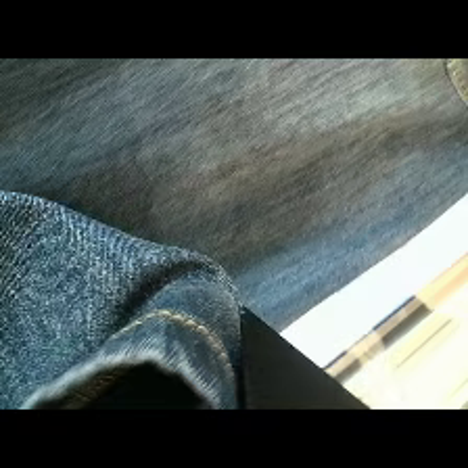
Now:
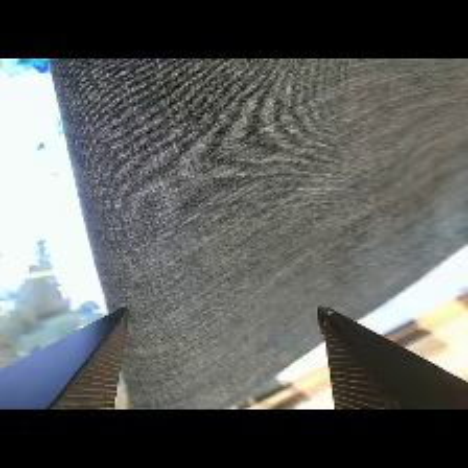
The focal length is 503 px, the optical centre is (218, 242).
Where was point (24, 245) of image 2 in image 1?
out of view
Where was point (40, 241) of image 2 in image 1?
out of view
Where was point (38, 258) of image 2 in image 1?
out of view
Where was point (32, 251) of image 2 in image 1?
out of view
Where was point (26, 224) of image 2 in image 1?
out of view
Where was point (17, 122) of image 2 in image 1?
out of view
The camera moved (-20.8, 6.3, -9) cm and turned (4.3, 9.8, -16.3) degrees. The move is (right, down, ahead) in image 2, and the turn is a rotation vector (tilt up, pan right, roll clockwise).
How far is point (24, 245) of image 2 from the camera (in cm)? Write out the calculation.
In image 1: out of view, so can't triangulate
Depth by eye ≈ 20.8 cm
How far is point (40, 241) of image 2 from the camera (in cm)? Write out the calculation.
In image 1: out of view, so can't triangulate
Depth by eye ≈ 21.1 cm
